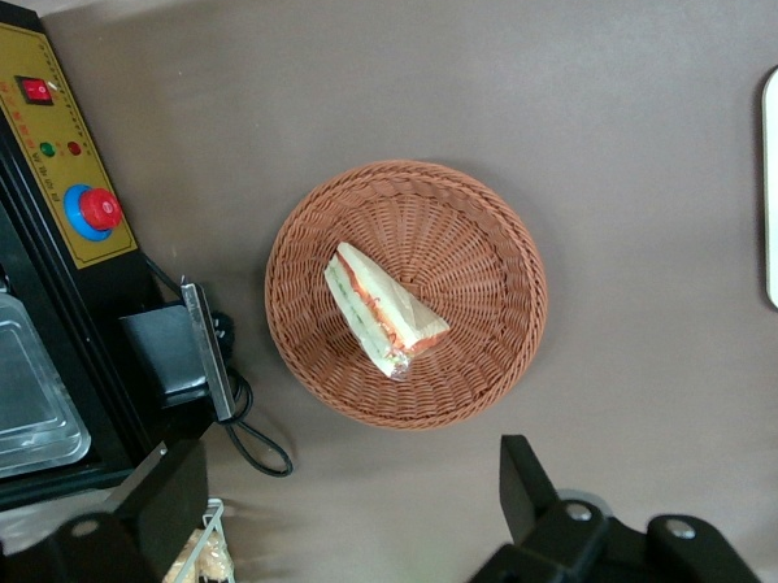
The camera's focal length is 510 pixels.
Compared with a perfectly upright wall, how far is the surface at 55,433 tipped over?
approximately 81°
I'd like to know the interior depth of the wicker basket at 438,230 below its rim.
approximately 4.2 centimeters
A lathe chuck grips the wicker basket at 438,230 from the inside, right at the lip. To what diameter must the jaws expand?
approximately 27.4 centimeters
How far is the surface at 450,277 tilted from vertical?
approximately 89°
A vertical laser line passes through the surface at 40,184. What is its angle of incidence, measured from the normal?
approximately 85°
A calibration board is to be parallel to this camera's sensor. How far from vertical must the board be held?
approximately 71°
